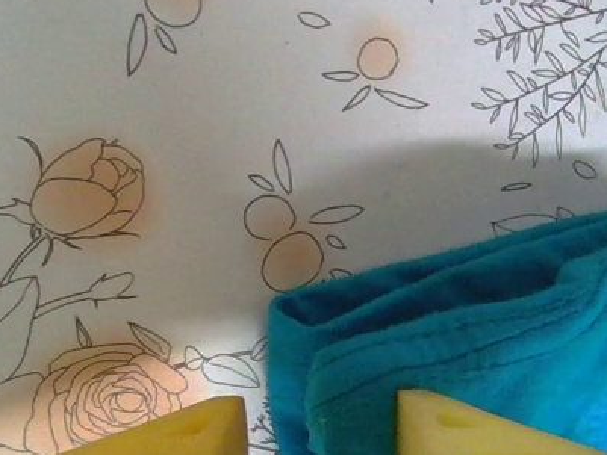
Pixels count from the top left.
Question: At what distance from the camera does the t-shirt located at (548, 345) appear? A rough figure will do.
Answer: 10 centimeters

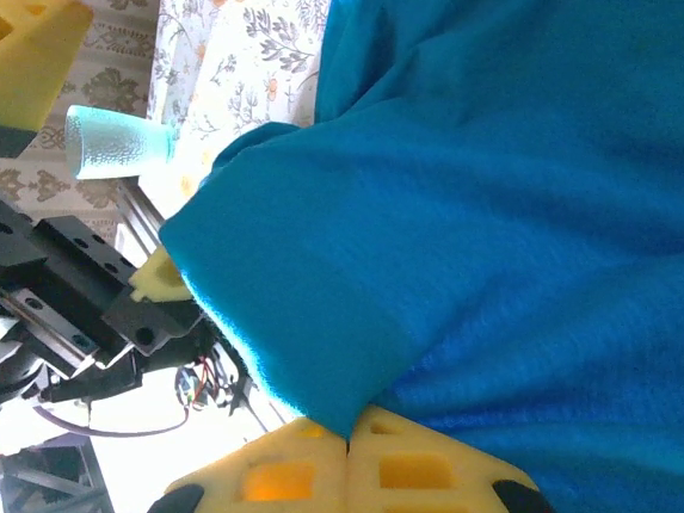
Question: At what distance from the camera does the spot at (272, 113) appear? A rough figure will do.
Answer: 38 centimeters

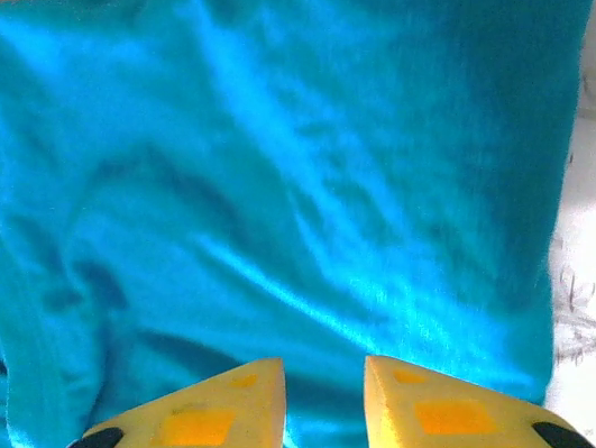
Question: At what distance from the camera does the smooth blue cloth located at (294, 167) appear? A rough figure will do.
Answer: 11 centimeters

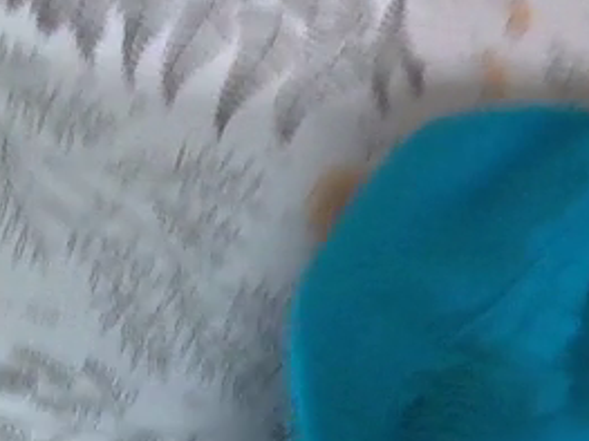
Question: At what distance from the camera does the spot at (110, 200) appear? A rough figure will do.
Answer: 26 centimeters

